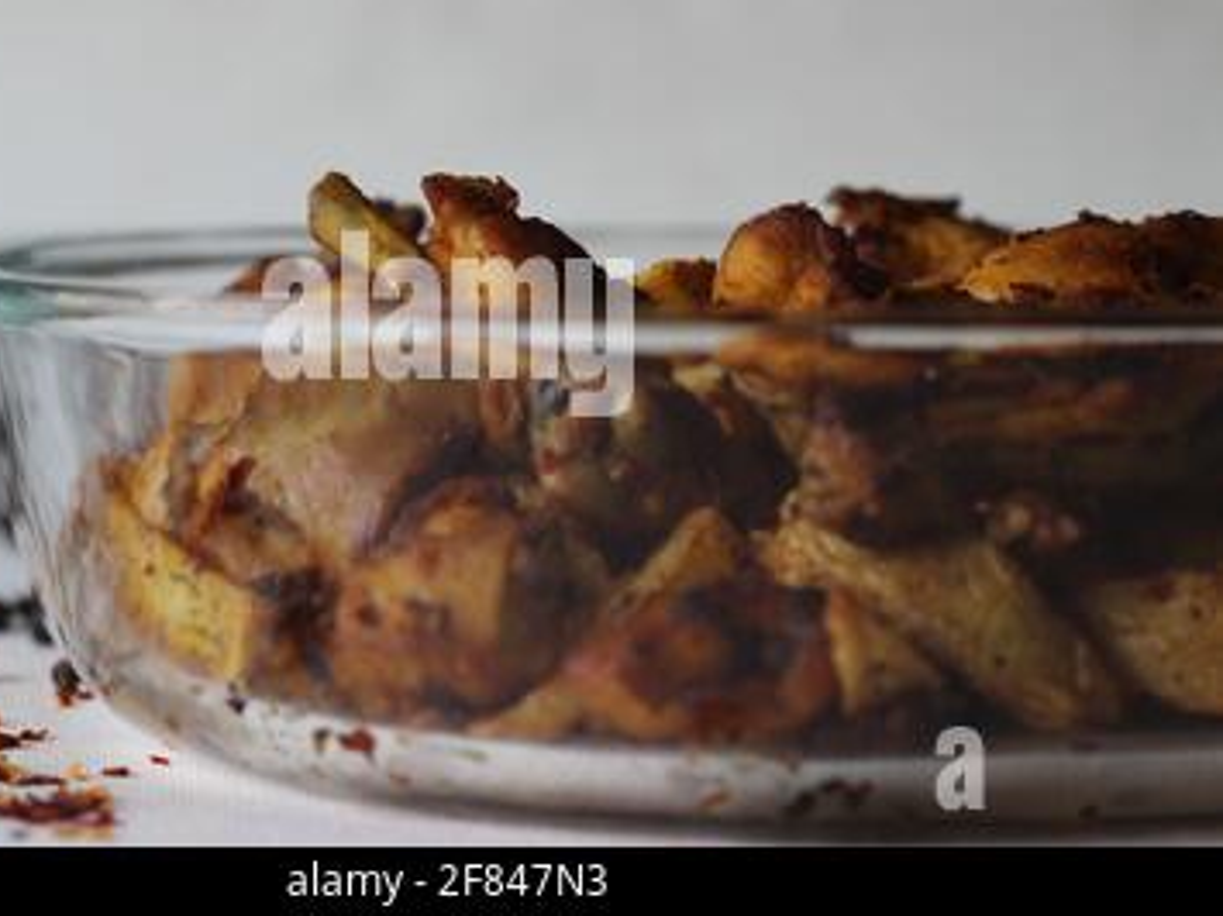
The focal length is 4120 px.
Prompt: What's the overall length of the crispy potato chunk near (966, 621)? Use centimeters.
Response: 5.5 centimeters

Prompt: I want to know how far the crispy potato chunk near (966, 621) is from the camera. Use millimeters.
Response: 593 millimeters

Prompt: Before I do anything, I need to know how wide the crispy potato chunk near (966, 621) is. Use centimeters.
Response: 1.8 centimeters

